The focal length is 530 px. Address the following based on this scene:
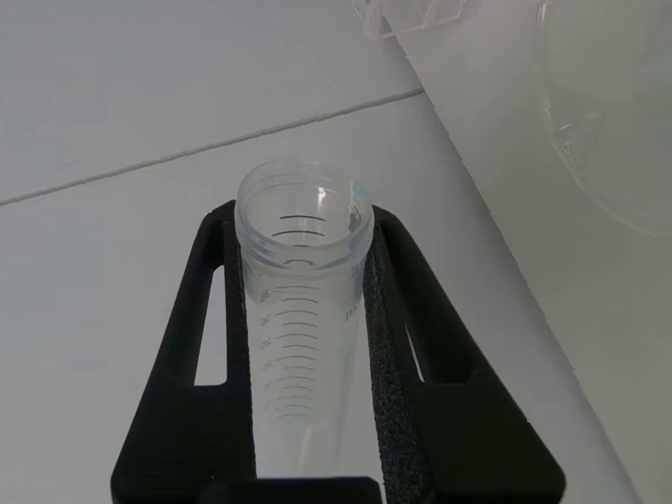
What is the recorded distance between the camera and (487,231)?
42.4 cm

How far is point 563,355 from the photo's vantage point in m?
0.392

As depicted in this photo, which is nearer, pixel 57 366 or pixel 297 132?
pixel 57 366

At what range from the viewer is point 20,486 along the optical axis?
12.39 inches

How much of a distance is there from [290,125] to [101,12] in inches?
7.96

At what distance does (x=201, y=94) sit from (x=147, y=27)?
86mm

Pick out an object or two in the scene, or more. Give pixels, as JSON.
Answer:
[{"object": "clear graduated test tube", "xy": [305, 311]}]

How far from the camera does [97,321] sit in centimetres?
35.7

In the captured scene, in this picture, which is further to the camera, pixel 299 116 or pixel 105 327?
pixel 299 116

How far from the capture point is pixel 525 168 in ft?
1.250

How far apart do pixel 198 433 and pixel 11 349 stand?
34.5 centimetres

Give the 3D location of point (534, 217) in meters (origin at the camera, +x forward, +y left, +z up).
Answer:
(0.391, -0.137, 0.025)

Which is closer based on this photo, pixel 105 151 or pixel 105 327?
pixel 105 327

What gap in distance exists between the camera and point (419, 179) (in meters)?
0.429

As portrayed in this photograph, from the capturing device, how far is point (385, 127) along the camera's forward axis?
0.443m

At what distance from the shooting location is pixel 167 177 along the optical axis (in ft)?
1.317

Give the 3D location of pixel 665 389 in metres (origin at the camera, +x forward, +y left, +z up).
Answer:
(0.323, -0.181, -0.076)

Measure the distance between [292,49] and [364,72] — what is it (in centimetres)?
6.6
